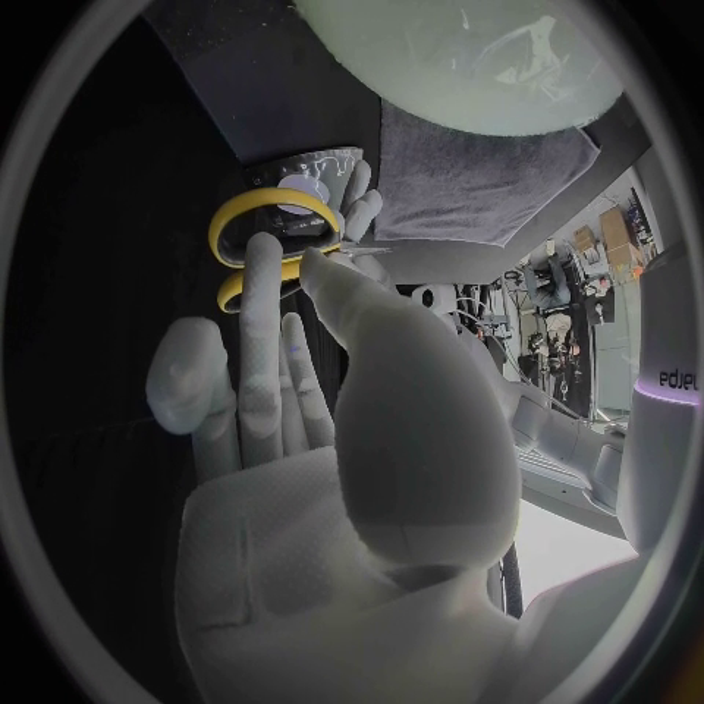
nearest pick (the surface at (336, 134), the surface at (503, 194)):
the surface at (336, 134)
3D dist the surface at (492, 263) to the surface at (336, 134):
17.4 inches
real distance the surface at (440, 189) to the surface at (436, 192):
0.3 inches
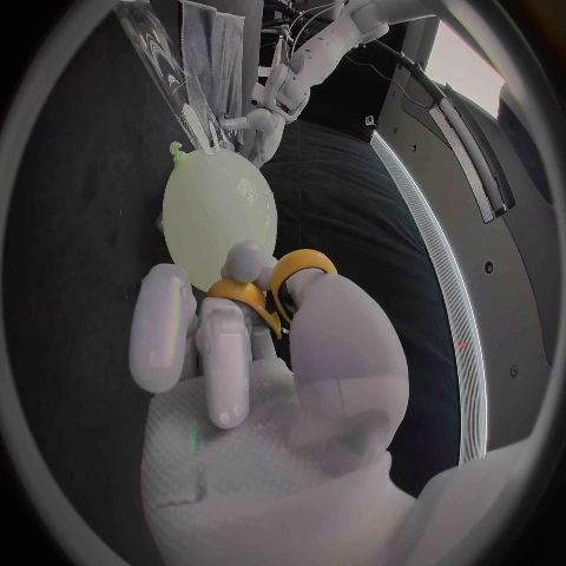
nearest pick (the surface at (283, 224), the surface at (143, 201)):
the surface at (143, 201)
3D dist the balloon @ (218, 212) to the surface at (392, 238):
56.9 inches
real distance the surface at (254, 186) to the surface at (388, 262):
47.3 inches
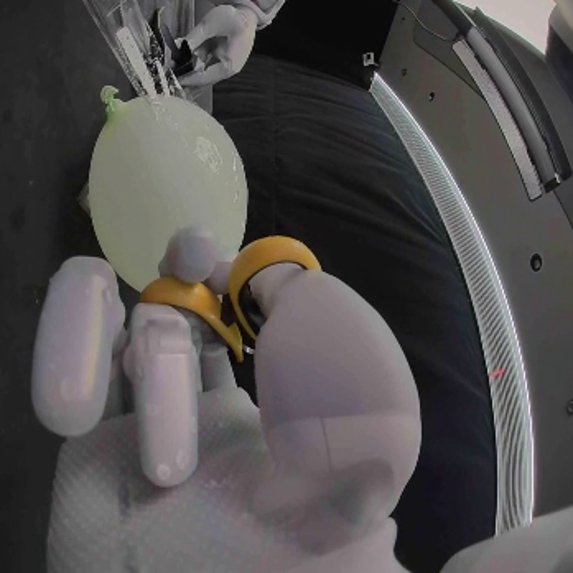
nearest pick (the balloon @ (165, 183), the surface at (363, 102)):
the balloon @ (165, 183)
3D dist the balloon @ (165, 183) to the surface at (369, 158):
66.9 inches
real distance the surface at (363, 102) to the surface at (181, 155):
103.6 inches
